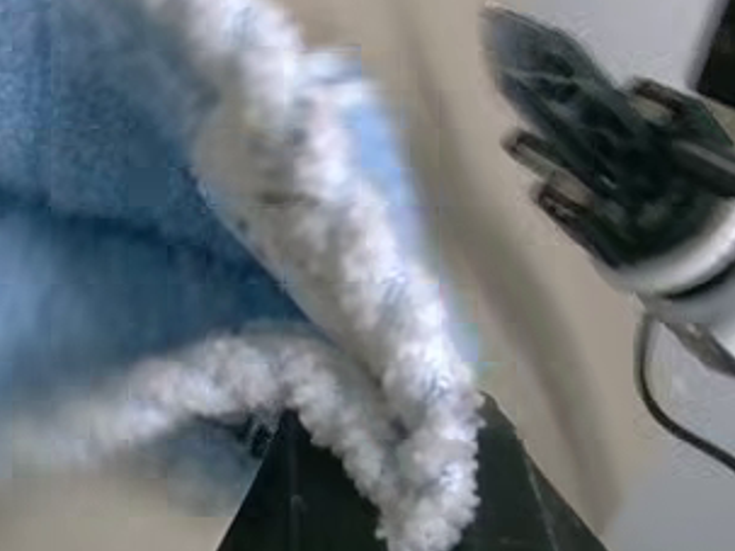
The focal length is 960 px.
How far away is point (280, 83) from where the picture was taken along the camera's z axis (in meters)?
0.069

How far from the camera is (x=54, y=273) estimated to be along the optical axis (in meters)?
0.100

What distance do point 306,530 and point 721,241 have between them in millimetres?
300

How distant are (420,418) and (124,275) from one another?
4.3cm

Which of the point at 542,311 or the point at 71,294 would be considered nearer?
the point at 71,294

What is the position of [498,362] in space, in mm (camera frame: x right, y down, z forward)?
(59, 40, 443)

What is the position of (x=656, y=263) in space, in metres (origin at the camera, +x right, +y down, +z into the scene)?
(0.100, -0.004, 0.344)

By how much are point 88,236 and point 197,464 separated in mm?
30

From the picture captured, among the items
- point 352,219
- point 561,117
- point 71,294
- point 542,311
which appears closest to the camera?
point 352,219

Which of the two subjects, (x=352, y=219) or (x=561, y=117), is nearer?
(x=352, y=219)

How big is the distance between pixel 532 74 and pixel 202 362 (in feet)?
0.875

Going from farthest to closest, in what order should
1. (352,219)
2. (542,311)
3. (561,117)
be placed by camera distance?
(542,311), (561,117), (352,219)

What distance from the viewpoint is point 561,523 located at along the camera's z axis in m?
0.070

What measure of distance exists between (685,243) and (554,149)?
5.5cm

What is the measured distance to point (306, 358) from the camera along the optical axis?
0.072 meters

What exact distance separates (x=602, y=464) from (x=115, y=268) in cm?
47.1

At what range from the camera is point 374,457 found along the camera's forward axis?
0.225 feet

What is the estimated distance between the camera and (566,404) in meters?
0.517

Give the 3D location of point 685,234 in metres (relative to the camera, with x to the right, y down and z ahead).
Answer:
(0.108, -0.014, 0.338)

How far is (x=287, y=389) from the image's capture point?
0.071 metres

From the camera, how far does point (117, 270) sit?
10.0 cm

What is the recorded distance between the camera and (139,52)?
0.259 ft

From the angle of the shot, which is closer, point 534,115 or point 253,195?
point 253,195
